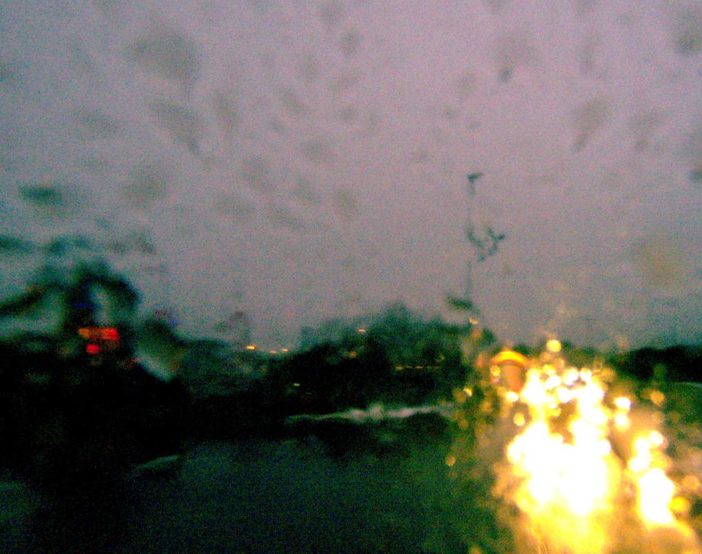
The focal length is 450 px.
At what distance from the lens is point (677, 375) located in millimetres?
30155

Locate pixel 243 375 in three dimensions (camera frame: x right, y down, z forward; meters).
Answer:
(-17.35, 16.41, 74.96)

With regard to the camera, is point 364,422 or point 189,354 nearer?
point 364,422

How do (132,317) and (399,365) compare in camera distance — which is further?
(399,365)

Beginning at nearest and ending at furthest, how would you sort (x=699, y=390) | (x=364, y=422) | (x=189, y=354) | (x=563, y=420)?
(x=364, y=422) < (x=563, y=420) < (x=699, y=390) < (x=189, y=354)

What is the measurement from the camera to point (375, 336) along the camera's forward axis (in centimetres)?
3201

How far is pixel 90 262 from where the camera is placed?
15.9m

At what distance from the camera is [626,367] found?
119 ft

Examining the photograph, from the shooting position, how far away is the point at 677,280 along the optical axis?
28.3 m

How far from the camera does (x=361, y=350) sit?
99.6 feet

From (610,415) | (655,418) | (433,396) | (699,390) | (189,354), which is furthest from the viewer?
(189,354)

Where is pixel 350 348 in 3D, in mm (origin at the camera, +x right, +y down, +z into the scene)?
(41, 4690, 29182)

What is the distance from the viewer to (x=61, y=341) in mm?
15926

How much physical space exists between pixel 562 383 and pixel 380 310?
18.6 metres

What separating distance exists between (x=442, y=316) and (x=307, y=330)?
45.2ft

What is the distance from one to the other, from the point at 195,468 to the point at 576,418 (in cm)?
1155

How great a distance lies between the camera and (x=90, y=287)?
15.1 meters

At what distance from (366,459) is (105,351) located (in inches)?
426

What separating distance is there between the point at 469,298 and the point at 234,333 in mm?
27416

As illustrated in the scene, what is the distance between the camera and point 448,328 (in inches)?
1738

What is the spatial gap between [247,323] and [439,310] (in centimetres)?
1896

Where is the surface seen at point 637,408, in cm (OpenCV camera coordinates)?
(1084, 485, 1555)

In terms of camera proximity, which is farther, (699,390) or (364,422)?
(699,390)
